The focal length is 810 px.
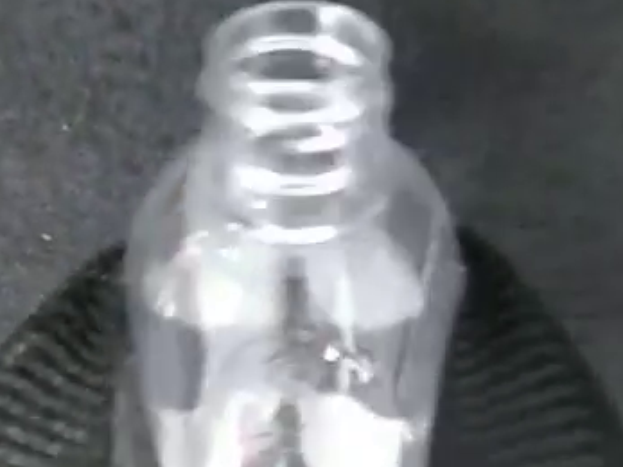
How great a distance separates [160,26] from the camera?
0.375 ft

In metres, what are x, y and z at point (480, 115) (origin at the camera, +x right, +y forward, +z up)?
(0.024, 0.116, 0.017)

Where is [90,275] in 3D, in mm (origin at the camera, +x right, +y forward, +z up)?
(-31, 117, -6)

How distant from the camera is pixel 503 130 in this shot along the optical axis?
11.7 centimetres

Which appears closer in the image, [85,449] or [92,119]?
[85,449]

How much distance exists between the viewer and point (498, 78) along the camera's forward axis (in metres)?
0.112

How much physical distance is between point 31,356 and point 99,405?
0.011m

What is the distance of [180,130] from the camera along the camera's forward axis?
126mm

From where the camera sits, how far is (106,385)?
0.337 ft

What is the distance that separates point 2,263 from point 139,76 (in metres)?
0.055

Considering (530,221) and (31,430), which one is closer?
(31,430)

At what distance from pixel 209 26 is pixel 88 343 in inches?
1.81

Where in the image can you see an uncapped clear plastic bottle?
[289, 178]

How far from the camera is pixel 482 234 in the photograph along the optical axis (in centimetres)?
13.1

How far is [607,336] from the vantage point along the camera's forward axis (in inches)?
5.60

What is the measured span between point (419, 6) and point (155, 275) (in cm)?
5.3

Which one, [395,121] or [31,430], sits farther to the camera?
[395,121]

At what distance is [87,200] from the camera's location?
0.461ft
